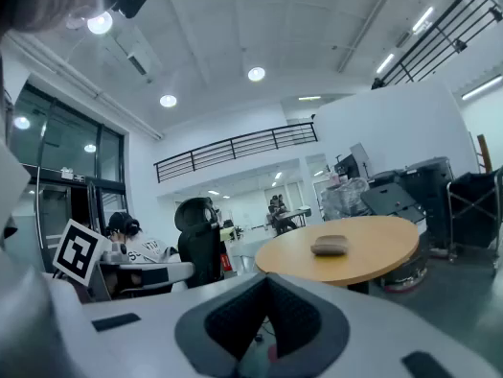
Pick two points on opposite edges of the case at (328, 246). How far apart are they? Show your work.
True size ≈ 16.3 cm
Edge pixels: (311, 246), (348, 246)
Size in the image = 348 − 311 = 37 px
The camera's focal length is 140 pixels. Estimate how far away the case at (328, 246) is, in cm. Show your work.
Depth = focal length × true size / size in the image = 140 × 16.3 / 37 = 61.7 cm
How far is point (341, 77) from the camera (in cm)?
462.1
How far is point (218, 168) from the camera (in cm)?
473.4
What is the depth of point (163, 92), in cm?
336.1
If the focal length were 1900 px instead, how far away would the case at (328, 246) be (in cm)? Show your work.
Depth = focal length × true size / size in the image = 1900 × 16.3 / 37 = 837.0 cm
